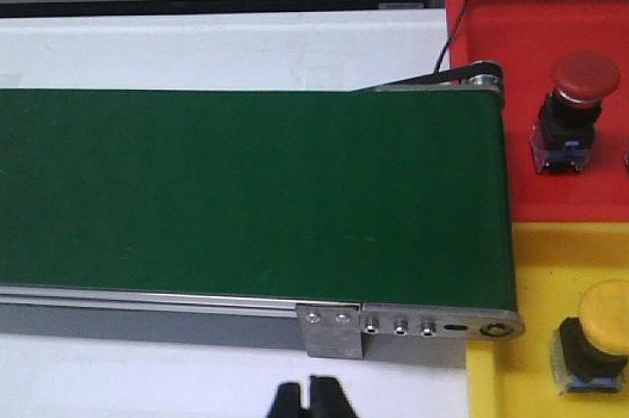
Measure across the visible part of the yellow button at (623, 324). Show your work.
True size ≈ 3.6 cm
Opposite edges: (623, 281), (623, 354)
Size in the image = 354 - 281 = 73 px
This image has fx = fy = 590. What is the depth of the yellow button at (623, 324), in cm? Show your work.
Distance from the camera = focal length * true size / size in the image = 590 * 3.6 / 73 = 29.1 cm
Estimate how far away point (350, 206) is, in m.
0.33
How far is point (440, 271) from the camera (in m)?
0.30
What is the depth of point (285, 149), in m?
0.35
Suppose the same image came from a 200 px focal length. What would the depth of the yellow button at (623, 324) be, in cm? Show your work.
Distance from the camera = focal length * true size / size in the image = 200 * 3.6 / 73 = 9.9 cm
